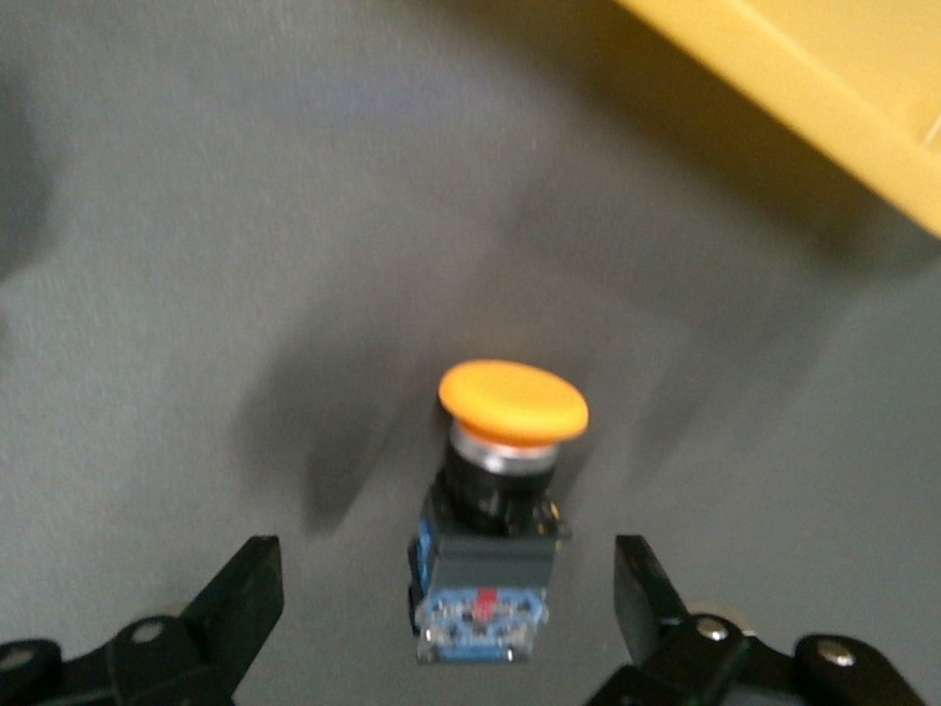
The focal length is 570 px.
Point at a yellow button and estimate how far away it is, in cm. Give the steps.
Location: (507, 403)
Edge pixels: (438, 393), (586, 414)
Size in pixels = sqrt((586 - 438)^2 + (414 - 393)^2) = 149 px
Actual size: about 3.8 cm
Depth = focal length * actual size / size in pixels = 570 * 3.8 / 149 = 14.5 cm
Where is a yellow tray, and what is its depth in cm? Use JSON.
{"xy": [796, 47], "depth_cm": 12.7}
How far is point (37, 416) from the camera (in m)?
0.141
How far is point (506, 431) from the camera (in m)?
0.133
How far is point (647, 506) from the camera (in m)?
0.190
